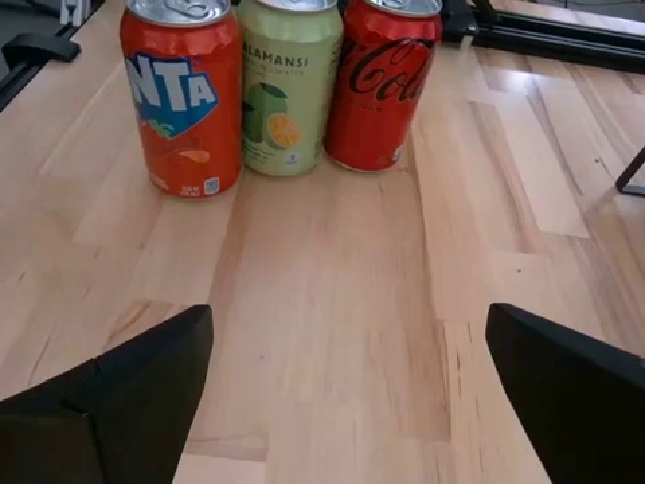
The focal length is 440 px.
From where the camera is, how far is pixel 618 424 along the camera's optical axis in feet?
0.219

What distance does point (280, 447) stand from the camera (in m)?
0.210

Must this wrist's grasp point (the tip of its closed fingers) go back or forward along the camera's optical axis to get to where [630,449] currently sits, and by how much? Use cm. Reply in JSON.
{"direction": "back", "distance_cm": 4.4}

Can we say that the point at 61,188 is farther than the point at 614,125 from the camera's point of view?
No

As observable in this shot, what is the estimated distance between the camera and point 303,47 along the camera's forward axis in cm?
25.4

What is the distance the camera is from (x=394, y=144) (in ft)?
1.095

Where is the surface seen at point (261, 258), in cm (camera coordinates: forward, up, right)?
(28.2, -1.1, -4.0)

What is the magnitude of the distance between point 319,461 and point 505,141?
334mm

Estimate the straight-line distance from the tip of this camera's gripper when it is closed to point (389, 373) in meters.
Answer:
0.148

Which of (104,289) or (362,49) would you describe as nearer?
(104,289)

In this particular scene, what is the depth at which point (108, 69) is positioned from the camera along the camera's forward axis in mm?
396

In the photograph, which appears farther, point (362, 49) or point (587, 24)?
point (587, 24)

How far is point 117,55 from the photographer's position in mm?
413

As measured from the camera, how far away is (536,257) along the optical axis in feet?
1.046

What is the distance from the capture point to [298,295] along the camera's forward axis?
0.879ft

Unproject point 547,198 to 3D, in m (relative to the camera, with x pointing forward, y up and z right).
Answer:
(0.366, 0.037, 0.189)

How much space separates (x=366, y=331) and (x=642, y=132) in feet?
1.340

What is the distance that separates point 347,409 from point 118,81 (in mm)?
343

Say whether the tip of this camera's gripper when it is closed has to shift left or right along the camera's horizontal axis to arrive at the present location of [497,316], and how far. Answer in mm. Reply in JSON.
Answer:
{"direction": "right", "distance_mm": 33}

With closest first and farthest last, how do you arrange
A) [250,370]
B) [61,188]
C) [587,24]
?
[250,370] → [61,188] → [587,24]

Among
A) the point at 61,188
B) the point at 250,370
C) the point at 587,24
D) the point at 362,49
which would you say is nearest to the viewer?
the point at 250,370

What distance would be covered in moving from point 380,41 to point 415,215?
12.5 centimetres

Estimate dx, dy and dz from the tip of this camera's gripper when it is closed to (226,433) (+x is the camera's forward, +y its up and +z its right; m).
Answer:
(0.101, -0.074, -0.055)

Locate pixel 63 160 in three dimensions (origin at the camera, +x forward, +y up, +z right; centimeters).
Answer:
(31.2, 5.9, -18.9)

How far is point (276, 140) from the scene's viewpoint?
302 millimetres

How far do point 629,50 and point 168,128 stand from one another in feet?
1.961

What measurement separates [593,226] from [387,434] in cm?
25.2
